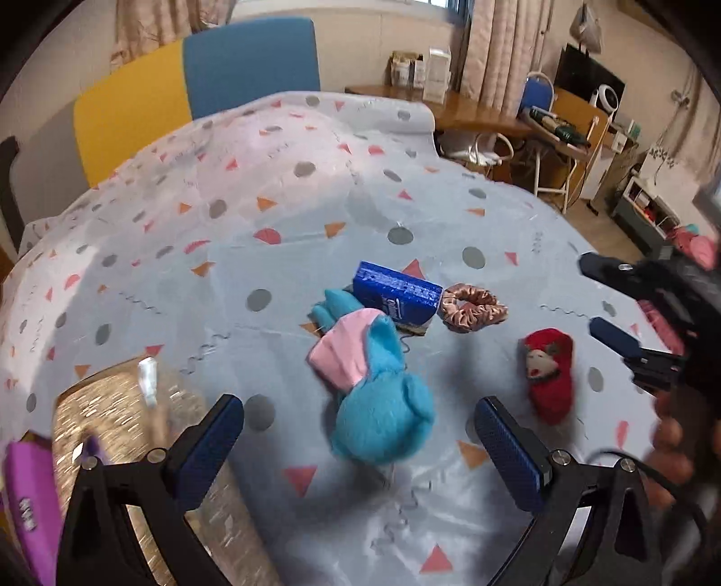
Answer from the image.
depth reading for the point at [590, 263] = 13.4 cm
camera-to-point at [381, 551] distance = 15.2 cm
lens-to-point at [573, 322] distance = 27.0 cm
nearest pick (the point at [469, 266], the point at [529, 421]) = The point at [529, 421]
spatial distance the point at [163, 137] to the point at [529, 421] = 96.1 cm
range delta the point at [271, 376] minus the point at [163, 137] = -27.1 cm
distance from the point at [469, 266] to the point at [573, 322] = 15.7 cm
